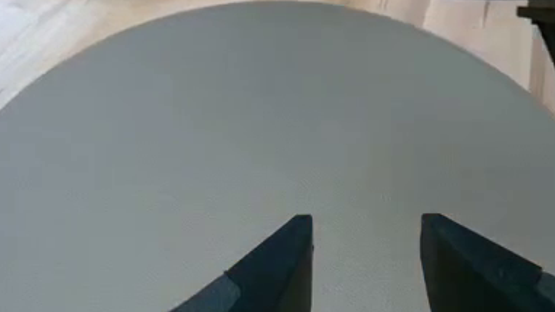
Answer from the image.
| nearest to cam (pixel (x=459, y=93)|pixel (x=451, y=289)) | pixel (x=451, y=289) |
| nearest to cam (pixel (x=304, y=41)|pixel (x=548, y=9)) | pixel (x=548, y=9) |
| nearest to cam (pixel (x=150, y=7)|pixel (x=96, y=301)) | pixel (x=96, y=301) |
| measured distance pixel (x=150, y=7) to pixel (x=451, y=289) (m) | 0.34 |
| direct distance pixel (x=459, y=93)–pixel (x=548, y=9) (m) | 0.14 |
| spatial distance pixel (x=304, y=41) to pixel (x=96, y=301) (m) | 0.22 |
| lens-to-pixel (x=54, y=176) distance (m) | 0.27 |
